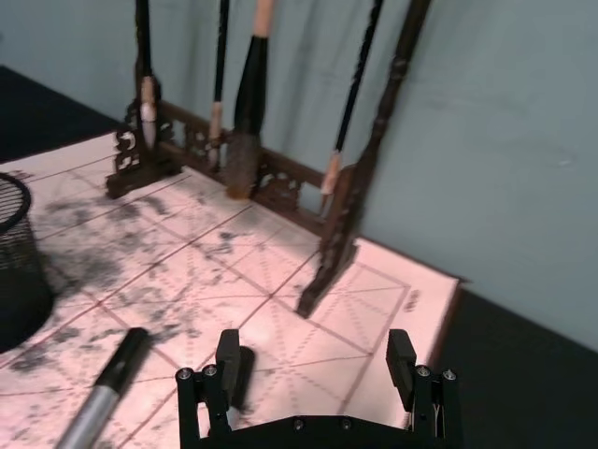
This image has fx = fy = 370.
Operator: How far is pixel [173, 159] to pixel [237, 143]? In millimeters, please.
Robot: 180
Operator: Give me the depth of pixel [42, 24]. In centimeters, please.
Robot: 57.2
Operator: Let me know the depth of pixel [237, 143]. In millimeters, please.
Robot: 311
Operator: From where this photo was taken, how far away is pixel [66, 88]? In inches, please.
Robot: 23.9
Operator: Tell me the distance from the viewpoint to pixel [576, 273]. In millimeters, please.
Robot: 348
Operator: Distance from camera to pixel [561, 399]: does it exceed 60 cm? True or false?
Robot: false
